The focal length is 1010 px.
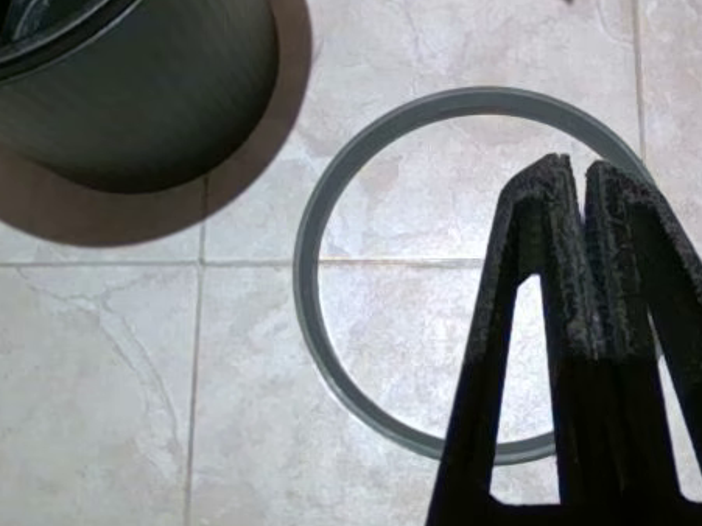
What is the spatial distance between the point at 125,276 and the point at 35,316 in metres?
0.07

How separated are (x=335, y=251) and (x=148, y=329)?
0.451ft

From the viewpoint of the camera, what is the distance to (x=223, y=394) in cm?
69.5

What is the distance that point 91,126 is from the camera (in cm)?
57.6

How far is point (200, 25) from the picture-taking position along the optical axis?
55.4 centimetres

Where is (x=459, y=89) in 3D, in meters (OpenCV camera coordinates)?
(0.078, -0.124, 0.707)

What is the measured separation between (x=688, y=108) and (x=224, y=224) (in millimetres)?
337

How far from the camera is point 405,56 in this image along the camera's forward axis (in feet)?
2.36

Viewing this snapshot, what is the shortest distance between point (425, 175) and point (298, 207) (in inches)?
3.62

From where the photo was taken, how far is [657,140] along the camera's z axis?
2.225 feet

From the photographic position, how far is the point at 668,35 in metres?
0.69

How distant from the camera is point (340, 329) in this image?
691 mm

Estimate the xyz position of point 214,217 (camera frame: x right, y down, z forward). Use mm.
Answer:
(-93, -33, 722)

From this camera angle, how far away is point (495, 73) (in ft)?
2.32

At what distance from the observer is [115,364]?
2.333ft

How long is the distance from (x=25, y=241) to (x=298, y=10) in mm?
252

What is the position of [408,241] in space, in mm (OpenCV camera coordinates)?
(41, -15, 695)

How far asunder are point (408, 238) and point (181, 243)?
159 mm
